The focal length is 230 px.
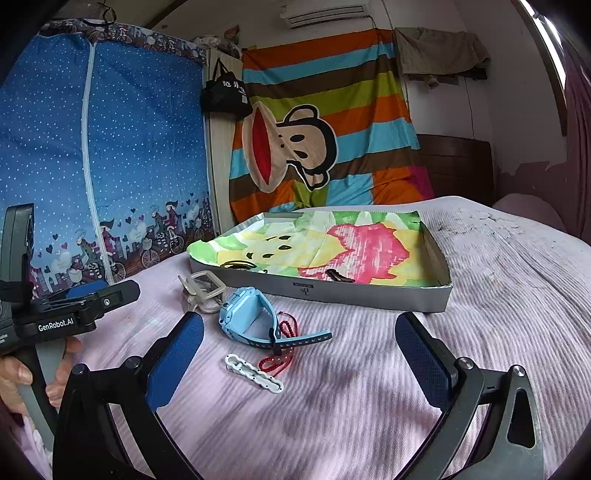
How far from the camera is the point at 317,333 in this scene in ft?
0.61

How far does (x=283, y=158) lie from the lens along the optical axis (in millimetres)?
1394

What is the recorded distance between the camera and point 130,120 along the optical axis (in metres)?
0.67

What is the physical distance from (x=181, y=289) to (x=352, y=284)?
22.1 centimetres

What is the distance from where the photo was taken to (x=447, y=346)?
147mm

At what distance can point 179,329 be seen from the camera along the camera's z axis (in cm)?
8.6

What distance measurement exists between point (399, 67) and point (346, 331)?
189.3 cm

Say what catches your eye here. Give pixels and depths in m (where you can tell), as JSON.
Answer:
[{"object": "red bead string", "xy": [267, 369]}, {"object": "light blue watch", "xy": [254, 319], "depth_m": 0.233}, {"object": "grey cardboard tray", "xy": [369, 295], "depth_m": 0.220}, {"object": "black hair clip", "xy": [337, 274], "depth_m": 0.296}, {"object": "dark bangle", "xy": [238, 265]}]

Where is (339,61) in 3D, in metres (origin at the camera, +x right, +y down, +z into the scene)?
(0.323, -1.440, 1.275)

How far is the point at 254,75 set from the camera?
4.529ft

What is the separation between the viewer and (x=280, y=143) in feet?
4.62

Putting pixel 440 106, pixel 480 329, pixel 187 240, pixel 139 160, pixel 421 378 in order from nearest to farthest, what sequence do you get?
pixel 421 378, pixel 480 329, pixel 139 160, pixel 187 240, pixel 440 106

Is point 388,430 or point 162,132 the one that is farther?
point 162,132

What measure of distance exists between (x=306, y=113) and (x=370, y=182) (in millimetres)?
724

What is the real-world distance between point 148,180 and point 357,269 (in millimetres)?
972

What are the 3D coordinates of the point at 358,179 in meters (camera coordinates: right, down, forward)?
(0.373, -0.424, 1.305)

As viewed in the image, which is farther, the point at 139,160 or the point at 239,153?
the point at 239,153

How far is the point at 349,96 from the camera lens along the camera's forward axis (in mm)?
1351
